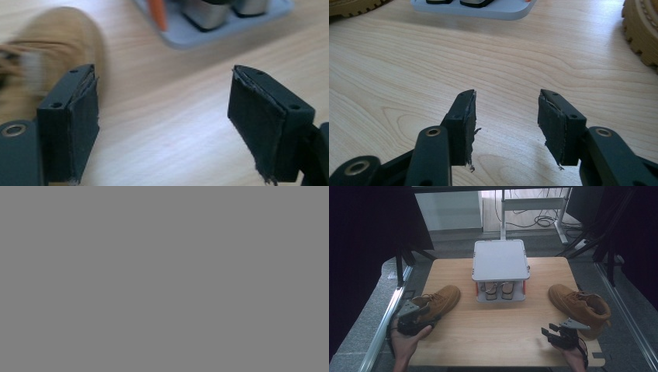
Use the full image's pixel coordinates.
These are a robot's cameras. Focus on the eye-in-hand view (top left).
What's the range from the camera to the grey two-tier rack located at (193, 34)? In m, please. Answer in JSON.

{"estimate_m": 0.353}

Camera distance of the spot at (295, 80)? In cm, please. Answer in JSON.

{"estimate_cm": 34.5}

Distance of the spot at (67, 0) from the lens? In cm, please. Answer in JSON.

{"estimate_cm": 37.3}

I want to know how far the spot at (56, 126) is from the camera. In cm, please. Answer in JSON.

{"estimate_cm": 7.4}

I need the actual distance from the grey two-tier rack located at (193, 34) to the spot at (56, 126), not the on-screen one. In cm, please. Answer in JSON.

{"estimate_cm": 30.2}

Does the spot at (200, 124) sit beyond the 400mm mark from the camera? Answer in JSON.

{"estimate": false}

